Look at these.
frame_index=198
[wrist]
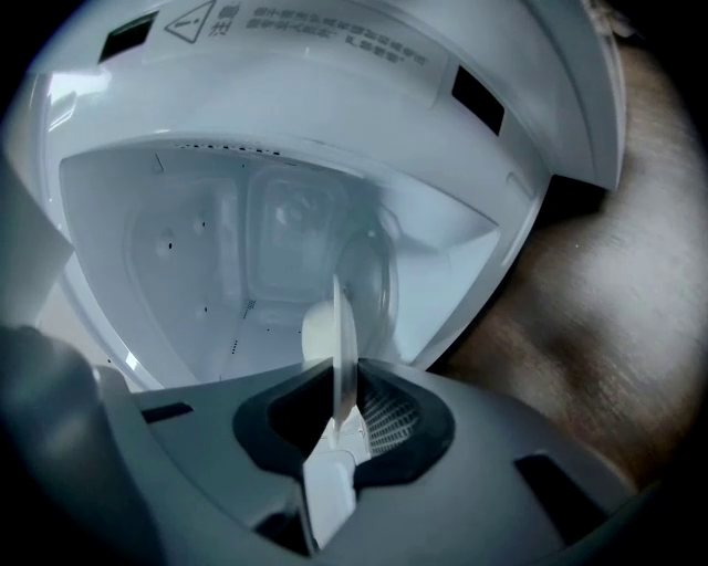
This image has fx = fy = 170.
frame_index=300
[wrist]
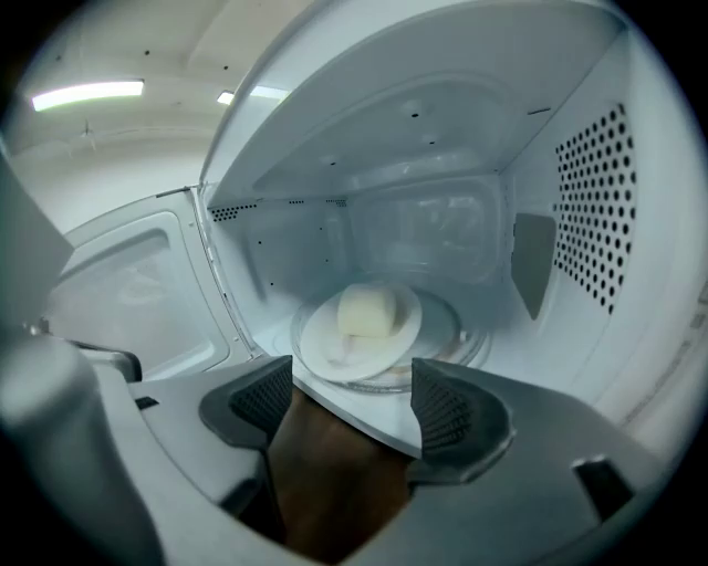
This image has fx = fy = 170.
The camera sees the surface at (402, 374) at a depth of 12 cm.
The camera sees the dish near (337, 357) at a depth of 15 cm.
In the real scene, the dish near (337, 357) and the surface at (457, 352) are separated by 11 cm, point to point.
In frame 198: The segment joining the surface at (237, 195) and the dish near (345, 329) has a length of 25 cm.
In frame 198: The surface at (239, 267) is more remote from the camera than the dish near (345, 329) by 17 cm.
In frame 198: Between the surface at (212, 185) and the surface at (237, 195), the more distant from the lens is the surface at (237, 195).
